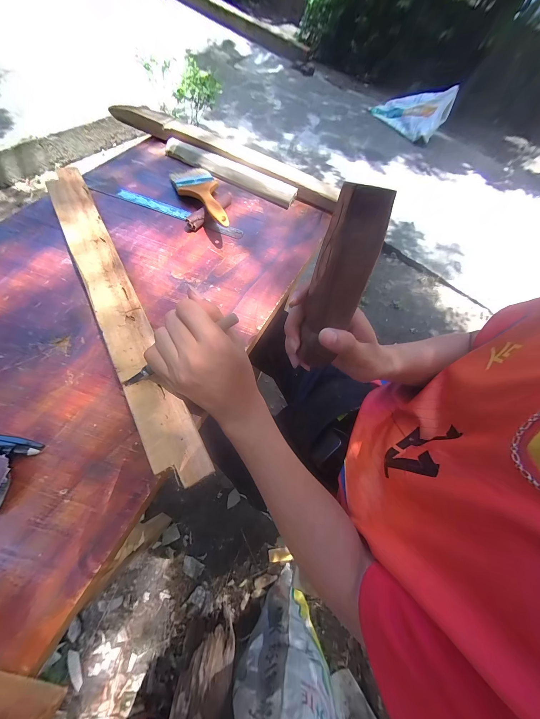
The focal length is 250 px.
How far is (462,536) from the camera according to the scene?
198 millimetres

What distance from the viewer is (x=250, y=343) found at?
1.094 feet

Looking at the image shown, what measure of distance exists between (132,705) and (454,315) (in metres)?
2.46

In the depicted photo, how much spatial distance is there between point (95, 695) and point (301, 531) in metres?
1.14

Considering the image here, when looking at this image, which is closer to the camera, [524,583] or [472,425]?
[524,583]

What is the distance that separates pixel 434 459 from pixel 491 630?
133 millimetres

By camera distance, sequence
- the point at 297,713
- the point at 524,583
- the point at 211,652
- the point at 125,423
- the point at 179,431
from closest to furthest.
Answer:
1. the point at 524,583
2. the point at 179,431
3. the point at 125,423
4. the point at 297,713
5. the point at 211,652

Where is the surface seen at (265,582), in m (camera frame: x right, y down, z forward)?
(-0.018, 0.818, 0.921)

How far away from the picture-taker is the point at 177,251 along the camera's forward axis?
0.38 metres

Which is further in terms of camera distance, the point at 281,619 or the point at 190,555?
the point at 190,555

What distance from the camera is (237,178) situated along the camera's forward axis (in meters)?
0.46

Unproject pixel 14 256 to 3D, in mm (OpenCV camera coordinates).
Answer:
(-344, -139, 338)

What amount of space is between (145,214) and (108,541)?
433mm

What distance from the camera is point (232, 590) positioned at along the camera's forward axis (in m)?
0.91

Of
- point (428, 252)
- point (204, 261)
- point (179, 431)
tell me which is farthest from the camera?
point (428, 252)

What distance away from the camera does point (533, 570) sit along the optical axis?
0.506ft

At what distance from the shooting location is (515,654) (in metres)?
0.14

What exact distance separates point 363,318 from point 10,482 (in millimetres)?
373

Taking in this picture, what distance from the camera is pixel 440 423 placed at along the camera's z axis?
1.033ft

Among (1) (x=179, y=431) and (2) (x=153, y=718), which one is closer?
(1) (x=179, y=431)

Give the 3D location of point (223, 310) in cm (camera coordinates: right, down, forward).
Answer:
(-6.3, -6.7, 34.5)

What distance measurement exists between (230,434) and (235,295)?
195 mm

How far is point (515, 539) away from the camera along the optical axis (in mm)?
168
